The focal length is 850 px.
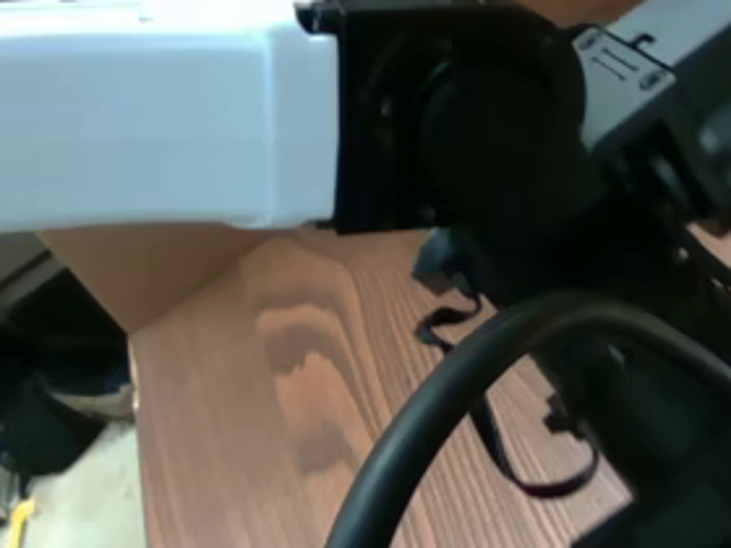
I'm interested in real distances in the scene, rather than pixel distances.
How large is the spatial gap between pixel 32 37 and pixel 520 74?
0.370ft

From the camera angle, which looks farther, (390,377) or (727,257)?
(390,377)

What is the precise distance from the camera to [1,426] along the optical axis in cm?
213.9

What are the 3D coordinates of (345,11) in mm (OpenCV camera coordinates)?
(-5, -58, 193)

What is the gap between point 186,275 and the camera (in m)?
0.875

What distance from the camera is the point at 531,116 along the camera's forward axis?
0.215m

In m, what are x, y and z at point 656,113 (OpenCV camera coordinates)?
(0.079, -0.044, 0.239)

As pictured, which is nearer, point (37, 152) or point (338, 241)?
point (37, 152)

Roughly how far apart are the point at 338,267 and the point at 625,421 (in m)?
0.554

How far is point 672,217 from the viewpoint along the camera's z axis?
0.256 m

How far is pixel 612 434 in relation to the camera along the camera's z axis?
23.5 cm

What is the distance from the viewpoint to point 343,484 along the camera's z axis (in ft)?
1.919

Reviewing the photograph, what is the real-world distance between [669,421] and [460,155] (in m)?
0.088

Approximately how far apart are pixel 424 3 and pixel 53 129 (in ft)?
0.294

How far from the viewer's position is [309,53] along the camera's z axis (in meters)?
0.195

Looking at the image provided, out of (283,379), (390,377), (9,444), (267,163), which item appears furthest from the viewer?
(9,444)

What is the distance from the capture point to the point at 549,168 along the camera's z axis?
22.3 cm

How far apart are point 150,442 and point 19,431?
160.7 centimetres

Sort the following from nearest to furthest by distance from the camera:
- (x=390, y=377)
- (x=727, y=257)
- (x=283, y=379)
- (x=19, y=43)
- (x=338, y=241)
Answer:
(x=19, y=43) → (x=727, y=257) → (x=390, y=377) → (x=283, y=379) → (x=338, y=241)

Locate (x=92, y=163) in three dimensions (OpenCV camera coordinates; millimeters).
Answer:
(-64, -26, 197)

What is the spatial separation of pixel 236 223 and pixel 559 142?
3.35 inches

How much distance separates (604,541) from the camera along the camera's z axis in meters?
0.212

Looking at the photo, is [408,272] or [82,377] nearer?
[408,272]
